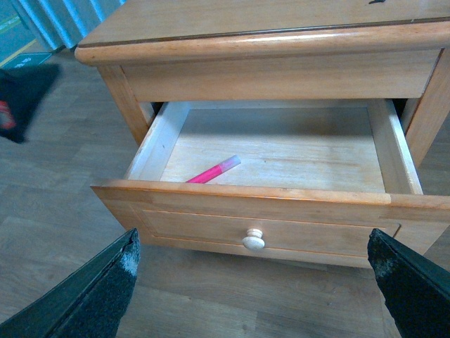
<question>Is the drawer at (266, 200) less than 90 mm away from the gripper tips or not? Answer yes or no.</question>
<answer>no</answer>
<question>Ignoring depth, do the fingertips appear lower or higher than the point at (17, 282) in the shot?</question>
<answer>higher</answer>
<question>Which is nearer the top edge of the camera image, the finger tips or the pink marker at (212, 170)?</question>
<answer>the pink marker at (212, 170)</answer>
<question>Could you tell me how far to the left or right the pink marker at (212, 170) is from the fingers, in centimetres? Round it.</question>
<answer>3 cm left</answer>
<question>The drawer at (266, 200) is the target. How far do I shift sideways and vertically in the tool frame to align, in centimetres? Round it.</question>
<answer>3 cm right / 9 cm down</answer>
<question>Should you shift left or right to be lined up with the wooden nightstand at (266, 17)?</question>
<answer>right</answer>
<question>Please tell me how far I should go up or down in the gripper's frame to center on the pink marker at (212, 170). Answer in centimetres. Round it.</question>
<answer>15 cm down</answer>
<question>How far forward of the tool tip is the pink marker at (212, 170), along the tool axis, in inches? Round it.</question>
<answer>~12 in</answer>
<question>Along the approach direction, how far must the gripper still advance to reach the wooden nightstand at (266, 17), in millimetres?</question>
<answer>~293 mm</answer>
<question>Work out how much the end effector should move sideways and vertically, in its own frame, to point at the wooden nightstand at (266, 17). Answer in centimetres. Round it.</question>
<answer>4 cm right / 6 cm up</answer>
